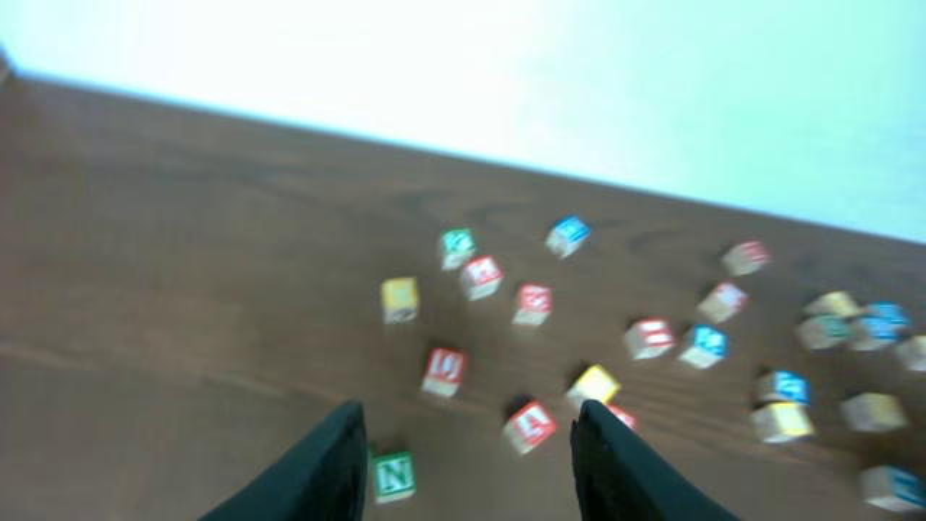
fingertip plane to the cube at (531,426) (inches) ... 9.3
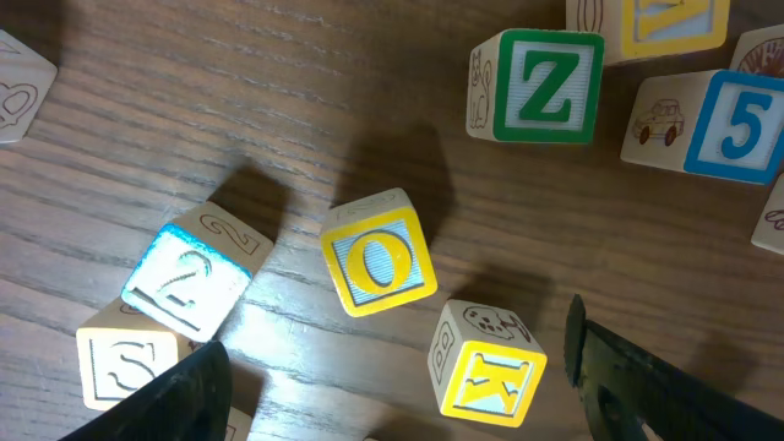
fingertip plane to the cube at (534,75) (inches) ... 1.8
